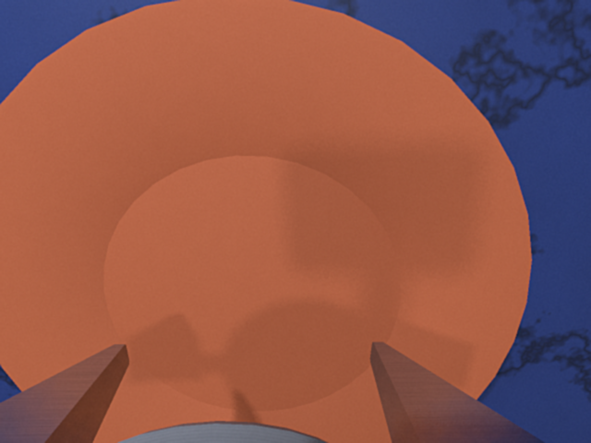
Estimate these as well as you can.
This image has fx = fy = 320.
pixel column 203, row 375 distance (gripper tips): 7 cm.
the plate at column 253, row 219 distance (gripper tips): 5 cm.
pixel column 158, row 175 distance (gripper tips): 8 cm.
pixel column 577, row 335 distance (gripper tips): 17 cm.
